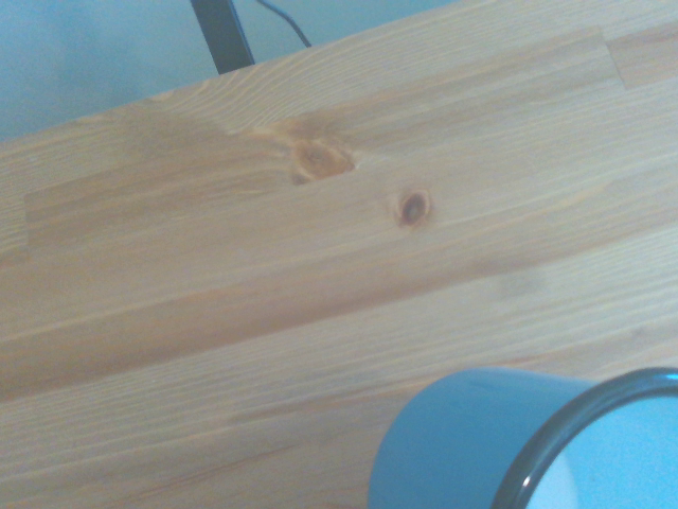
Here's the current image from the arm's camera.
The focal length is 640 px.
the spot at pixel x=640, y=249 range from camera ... 319 mm
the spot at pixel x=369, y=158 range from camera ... 358 mm
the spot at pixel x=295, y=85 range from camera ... 381 mm
